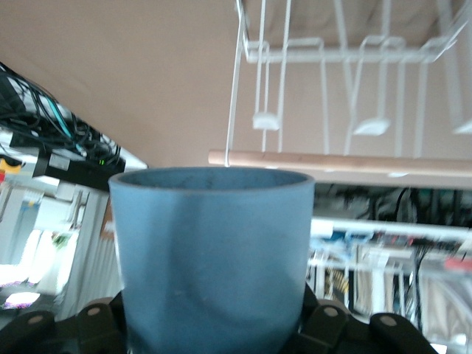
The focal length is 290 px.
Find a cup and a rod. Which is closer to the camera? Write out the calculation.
Cup: at (212, 258), depth ~ 8.0 cm
Rod: at (346, 161), depth ~ 24.5 cm
Compare the depths: 8.0 < 24.5
Closer: cup
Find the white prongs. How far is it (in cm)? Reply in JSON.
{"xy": [372, 125], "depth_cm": 20.9}
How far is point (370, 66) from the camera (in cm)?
37.7
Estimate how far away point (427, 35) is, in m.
0.32
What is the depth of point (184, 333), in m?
0.09
